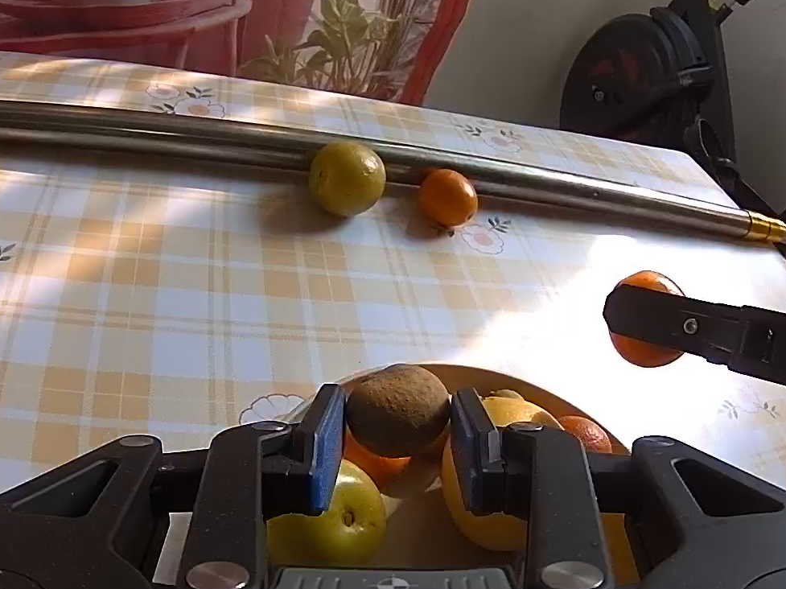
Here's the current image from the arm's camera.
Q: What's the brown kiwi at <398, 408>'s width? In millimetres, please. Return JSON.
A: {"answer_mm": 24}
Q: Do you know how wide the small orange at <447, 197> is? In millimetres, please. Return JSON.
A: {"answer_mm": 41}
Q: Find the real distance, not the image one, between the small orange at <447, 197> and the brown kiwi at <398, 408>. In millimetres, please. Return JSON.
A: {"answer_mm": 268}
